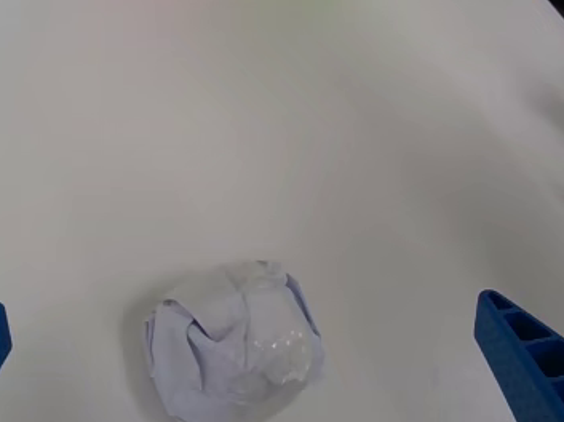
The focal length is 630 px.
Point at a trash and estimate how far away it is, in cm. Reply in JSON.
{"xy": [235, 349], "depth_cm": 25.4}
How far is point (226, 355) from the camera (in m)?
0.253
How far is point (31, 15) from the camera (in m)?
0.395
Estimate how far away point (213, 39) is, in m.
0.473
